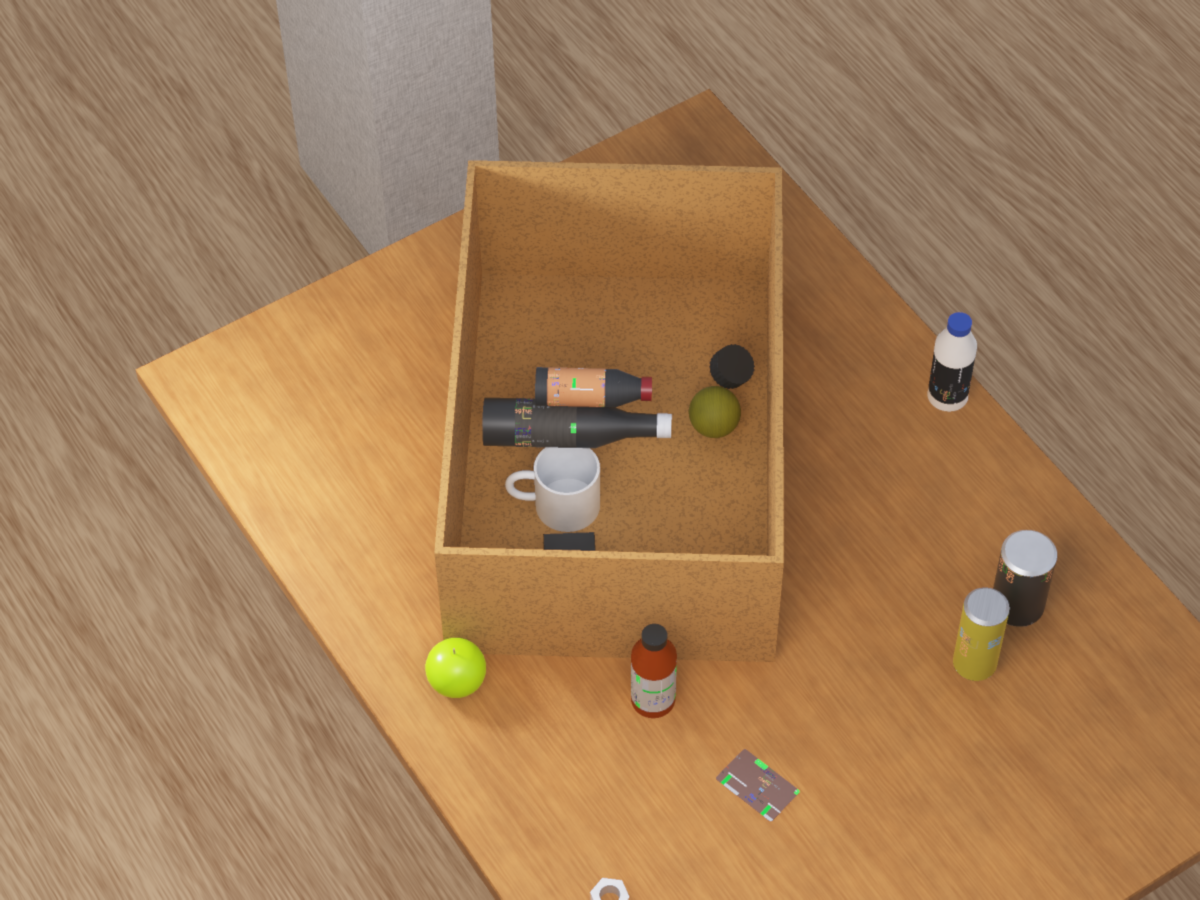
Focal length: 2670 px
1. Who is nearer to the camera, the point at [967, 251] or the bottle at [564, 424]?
The bottle at [564, 424]
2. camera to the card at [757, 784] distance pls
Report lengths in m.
Roughly 3.13 m
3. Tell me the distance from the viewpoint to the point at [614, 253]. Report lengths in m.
Roughly 3.53 m
